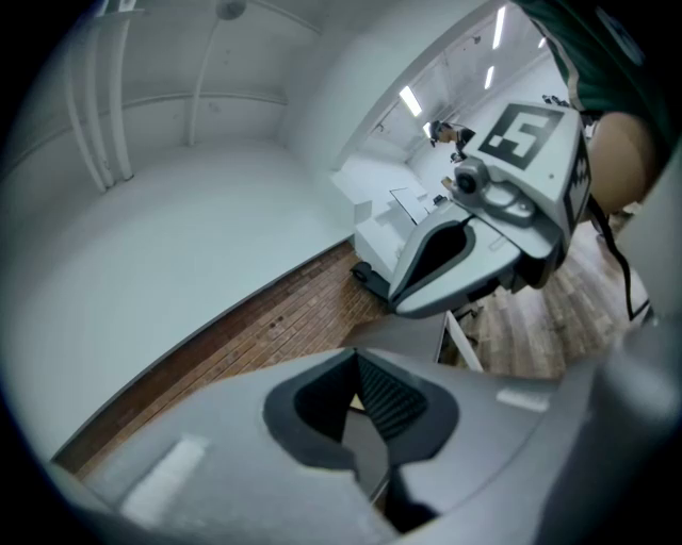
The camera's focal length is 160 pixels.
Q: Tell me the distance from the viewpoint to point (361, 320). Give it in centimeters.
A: Estimated at 138.3 centimeters.
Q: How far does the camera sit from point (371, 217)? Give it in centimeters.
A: 186.4 centimeters or so.
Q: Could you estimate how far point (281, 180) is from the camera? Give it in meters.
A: The camera is 1.394 meters from point (281, 180).
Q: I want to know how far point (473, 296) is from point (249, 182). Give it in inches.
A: They're about 64.1 inches apart.
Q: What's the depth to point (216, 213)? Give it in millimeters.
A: It's about 909 millimeters away.
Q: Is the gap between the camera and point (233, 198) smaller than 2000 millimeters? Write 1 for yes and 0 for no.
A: 1
